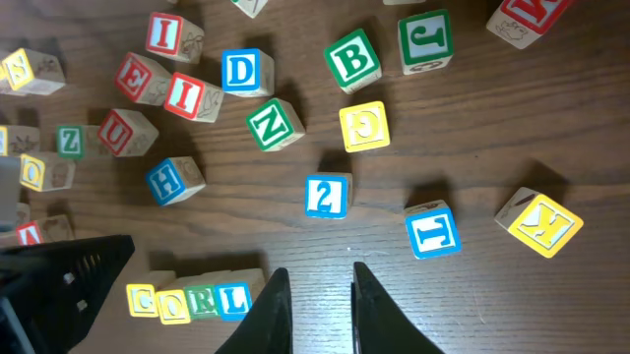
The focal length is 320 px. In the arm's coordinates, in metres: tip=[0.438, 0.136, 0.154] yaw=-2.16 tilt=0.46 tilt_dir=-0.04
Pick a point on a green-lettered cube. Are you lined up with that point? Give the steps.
Green-lettered cube: pixel (425, 39)
Where the gripper would land: (364, 212)
Error right in the picture: about 0.040 m
Error up in the picture: about 0.116 m
Picture right, in the arm's axes = (cos(yaw), sin(yaw)) = (cos(-2.16), sin(-2.16)) = (-0.556, -0.831)
Picture up, in the arm's axes = (-sin(yaw), cos(yaw)) = (0.831, -0.556)
Move = error right * picture right + error up * picture up = 0.040 * (-0.556, -0.831) + 0.116 * (0.831, -0.556) = (0.074, -0.098) m
Goal = tip + move = (0.438, 0.136) + (0.074, -0.098) = (0.512, 0.038) m
Distance to move = sqrt(0.074^2 + (-0.098)^2) = 0.123 m
Lined up (within 0.02 m)? 0.123 >= 0.02, so no
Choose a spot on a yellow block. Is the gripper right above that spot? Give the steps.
Yellow block: pixel (364, 118)
Where the gripper would land: (364, 212)
Error right in the picture: about 0.003 m
Error up in the picture: about 0.068 m
Picture right, in the arm's axes = (cos(yaw), sin(yaw)) = (cos(-2.16), sin(-2.16)) = (-0.556, -0.831)
Picture up, in the arm's axes = (-sin(yaw), cos(yaw)) = (0.831, -0.556)
Move = error right * picture right + error up * picture up = 0.003 * (-0.556, -0.831) + 0.068 * (0.831, -0.556) = (0.055, -0.040) m
Goal = tip + move = (0.438, 0.136) + (0.055, -0.040) = (0.493, 0.096) m
Distance to move = sqrt(0.055^2 + (-0.040)^2) = 0.068 m
Lined up (within 0.02 m)? 0.068 >= 0.02, so no
